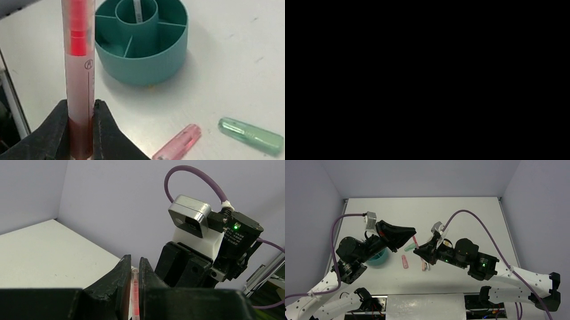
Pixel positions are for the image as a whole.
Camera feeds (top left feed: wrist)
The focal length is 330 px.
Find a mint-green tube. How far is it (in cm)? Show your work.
Pixel: (251, 135)
Edges: (247, 145), (255, 125)
Span in the image = √((255 − 247)² + (145 − 125)²) = 22 px
Actual span ≈ 2.9 cm
Depth = focal length × actual span / span in the image = 330 × 2.9 / 22 = 43.5 cm
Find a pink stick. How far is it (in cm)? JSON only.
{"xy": [177, 145], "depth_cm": 46.4}
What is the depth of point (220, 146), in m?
0.459
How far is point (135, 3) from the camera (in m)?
0.495
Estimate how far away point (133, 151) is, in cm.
8.8
